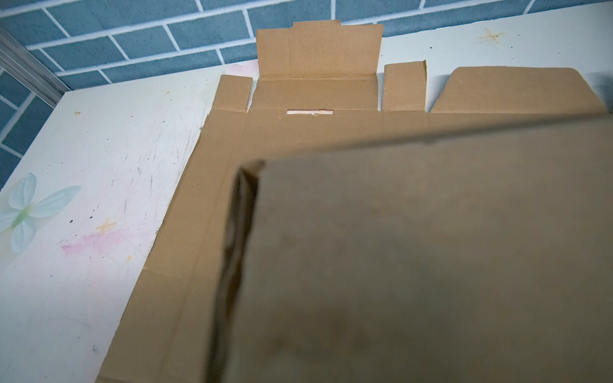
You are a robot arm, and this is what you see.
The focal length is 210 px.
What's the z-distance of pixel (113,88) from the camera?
The distance from the camera to pixel (113,88) is 0.348 m.
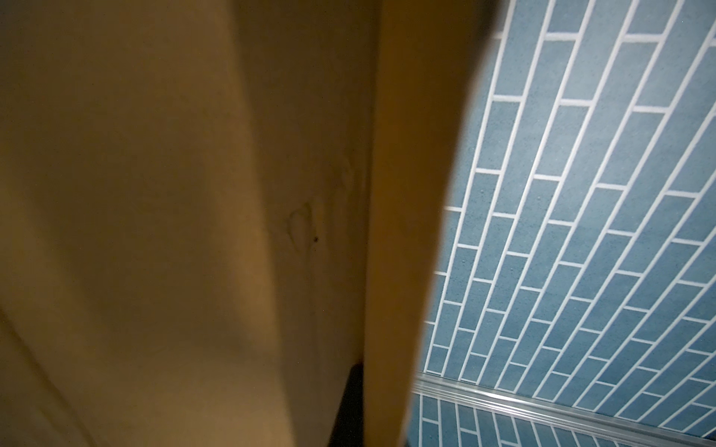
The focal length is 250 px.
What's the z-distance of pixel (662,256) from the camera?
The distance from the camera to pixel (662,256) is 0.384 m.
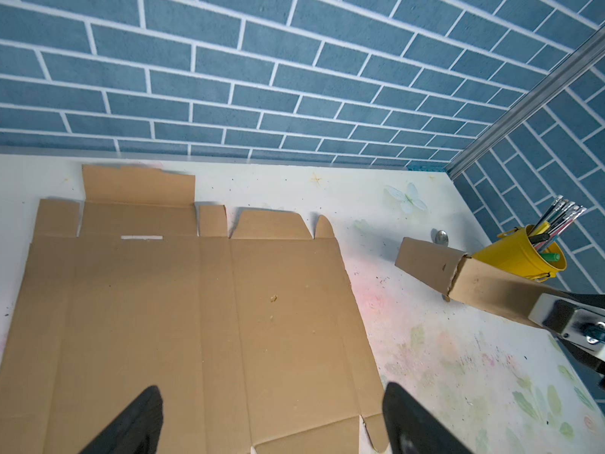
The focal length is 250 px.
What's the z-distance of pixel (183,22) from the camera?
The distance from the camera to pixel (183,22) is 0.331 m.
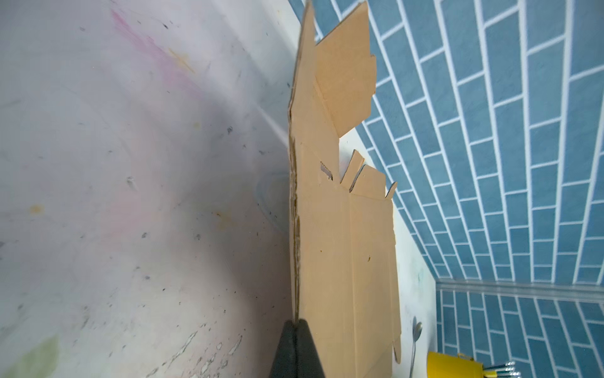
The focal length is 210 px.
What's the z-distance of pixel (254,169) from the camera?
The distance from the camera to pixel (254,169) is 0.228 m.
